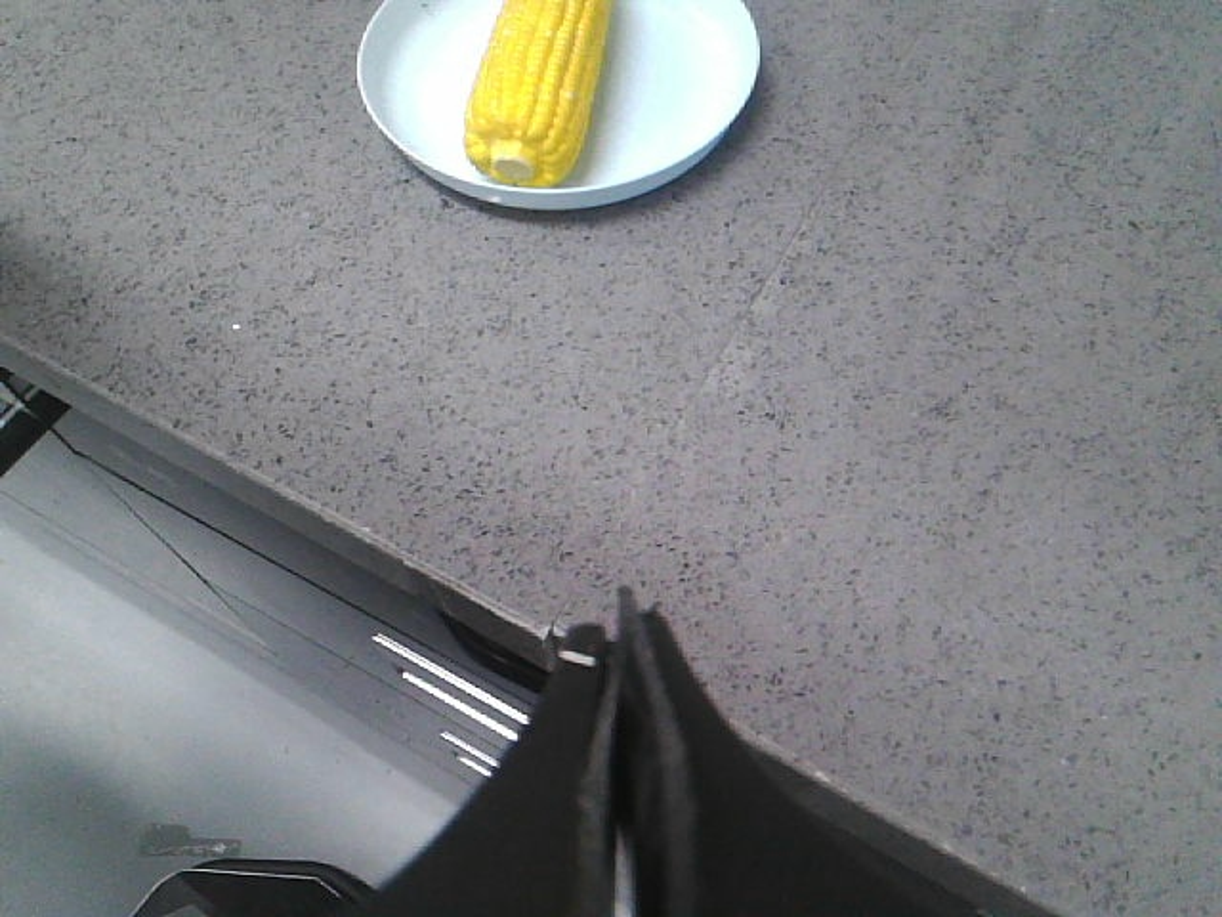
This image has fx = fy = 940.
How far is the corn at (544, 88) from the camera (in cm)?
38.4
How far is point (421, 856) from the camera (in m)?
0.068
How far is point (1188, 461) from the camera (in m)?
0.339
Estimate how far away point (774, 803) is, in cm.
7.4
